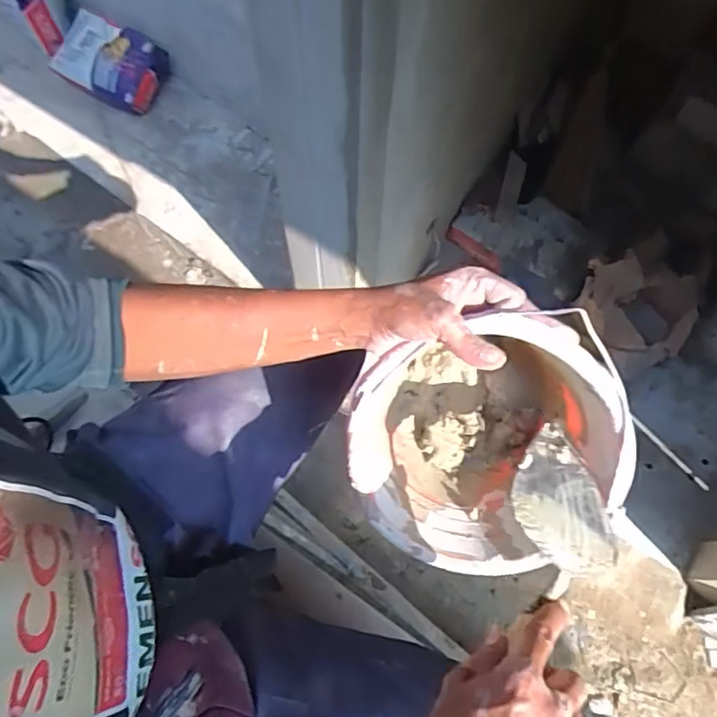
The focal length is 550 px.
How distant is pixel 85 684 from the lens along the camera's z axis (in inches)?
13.19

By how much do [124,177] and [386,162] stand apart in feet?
4.342

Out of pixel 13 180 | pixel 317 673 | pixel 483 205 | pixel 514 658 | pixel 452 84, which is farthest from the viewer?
pixel 13 180

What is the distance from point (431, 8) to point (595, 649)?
199.7 cm

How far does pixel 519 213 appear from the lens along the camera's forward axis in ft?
6.808

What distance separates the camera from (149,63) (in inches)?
95.40

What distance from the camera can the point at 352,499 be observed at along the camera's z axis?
2.028 metres

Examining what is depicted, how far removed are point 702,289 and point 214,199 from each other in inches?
75.65

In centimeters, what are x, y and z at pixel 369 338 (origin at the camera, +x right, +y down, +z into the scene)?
(0.9, -1.7, 45.0)

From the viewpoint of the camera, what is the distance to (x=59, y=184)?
7.885 feet

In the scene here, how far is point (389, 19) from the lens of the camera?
45.68 inches

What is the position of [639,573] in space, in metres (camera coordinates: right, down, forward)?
(0.975, 0.746, 1.902)

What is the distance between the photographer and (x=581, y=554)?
1.346 feet

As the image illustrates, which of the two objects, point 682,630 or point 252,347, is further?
point 682,630

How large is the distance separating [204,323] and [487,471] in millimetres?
353

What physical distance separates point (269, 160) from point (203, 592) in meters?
1.993

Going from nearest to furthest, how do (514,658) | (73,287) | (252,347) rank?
(514,658)
(73,287)
(252,347)

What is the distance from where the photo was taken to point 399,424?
0.602m

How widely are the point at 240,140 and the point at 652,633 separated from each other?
2.488m

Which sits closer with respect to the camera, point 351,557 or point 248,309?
point 248,309

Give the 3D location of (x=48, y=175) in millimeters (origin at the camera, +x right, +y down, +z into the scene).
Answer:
(-1359, -802, 2403)

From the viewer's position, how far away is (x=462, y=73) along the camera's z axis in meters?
1.528

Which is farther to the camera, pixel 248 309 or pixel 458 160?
pixel 458 160
